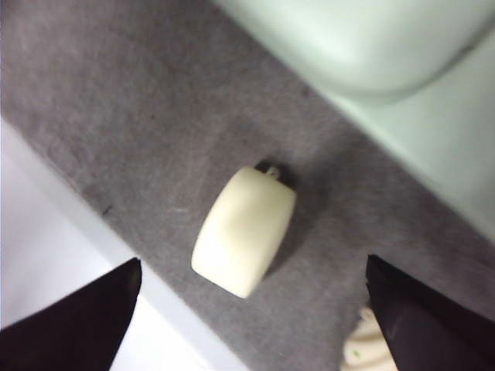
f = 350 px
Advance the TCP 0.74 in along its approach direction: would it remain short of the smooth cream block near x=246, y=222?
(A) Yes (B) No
A
